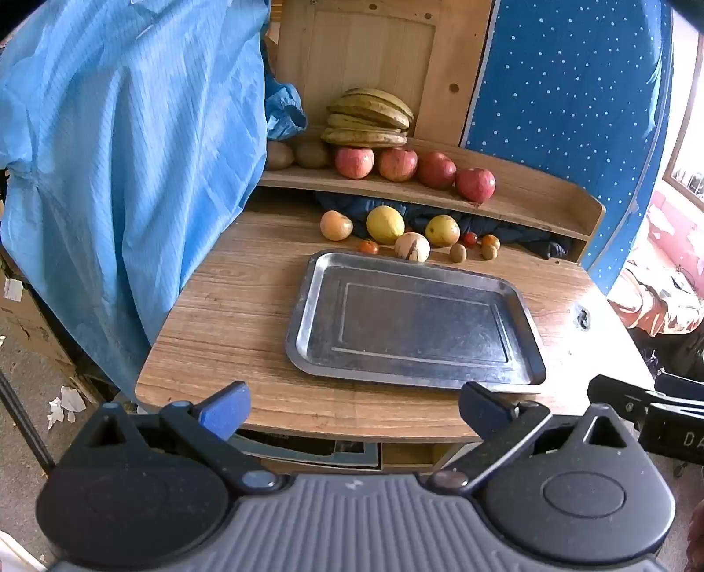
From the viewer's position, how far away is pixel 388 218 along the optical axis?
46.9 cm

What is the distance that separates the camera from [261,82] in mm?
417

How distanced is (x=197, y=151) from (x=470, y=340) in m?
0.385

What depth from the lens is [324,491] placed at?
0.056 meters

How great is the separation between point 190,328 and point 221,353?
0.054m

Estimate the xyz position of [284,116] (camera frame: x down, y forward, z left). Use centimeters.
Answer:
(-30.9, 46.2, 11.6)

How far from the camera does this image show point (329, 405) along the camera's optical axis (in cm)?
28.7

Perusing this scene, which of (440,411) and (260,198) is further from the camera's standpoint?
(260,198)

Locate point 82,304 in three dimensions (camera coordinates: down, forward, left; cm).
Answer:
(0.0, 37.7, 42.8)

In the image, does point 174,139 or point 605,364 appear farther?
point 605,364

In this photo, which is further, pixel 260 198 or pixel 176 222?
pixel 260 198

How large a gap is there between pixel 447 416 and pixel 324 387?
0.402 feet

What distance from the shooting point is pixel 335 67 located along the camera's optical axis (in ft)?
1.487

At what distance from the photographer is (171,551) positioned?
0.113ft

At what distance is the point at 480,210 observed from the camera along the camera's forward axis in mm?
505

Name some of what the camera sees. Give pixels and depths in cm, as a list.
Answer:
- raised wooden shelf (528, 203): 56.8 cm
- mango (442, 230): 48.4 cm
- pale round fruit (412, 247): 44.1 cm
- yellow lemon (385, 225): 46.8 cm
- blue garment (123, 176): 27.3 cm
- empty metal tray (308, 308): 36.6 cm

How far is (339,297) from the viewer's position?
1.299ft

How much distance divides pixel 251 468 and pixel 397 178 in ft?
1.704
